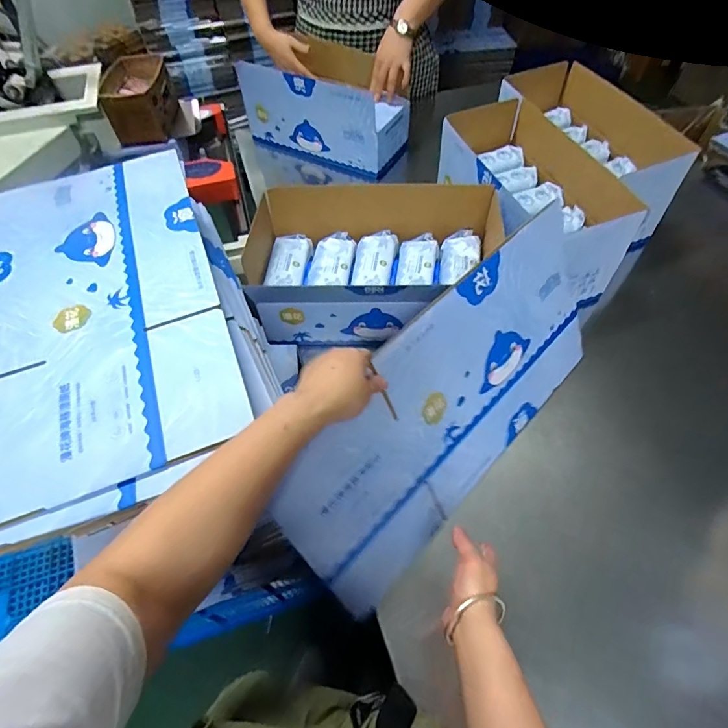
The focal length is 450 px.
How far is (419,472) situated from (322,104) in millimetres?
978

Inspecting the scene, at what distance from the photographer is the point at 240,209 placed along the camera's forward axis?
1.189 meters

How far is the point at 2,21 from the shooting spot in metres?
1.067

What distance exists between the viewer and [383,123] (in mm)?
1156

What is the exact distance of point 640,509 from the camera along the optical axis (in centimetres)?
66.8

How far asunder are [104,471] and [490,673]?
0.407m

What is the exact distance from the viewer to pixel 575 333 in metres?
0.799

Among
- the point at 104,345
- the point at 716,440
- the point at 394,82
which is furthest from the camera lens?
the point at 394,82

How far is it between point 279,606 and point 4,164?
1271 millimetres

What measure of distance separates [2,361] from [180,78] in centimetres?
196.9

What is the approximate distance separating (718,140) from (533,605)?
133.9cm

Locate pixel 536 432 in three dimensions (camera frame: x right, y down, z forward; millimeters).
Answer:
(291, 115, 755)

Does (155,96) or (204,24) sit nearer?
(155,96)

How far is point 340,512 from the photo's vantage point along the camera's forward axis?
20.73 inches

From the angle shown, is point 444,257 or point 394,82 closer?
point 444,257

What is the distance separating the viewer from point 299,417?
40.0 cm

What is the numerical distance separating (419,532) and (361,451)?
18.1 cm

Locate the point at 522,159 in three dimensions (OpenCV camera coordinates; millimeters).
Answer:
(372, -480, 1049)

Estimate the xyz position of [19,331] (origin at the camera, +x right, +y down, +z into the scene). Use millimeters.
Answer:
(-427, -41, 555)

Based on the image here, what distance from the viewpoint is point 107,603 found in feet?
0.910

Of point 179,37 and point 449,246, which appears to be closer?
point 449,246

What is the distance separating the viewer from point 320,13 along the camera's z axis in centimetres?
130.6

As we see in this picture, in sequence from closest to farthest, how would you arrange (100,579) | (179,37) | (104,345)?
(100,579) → (104,345) → (179,37)
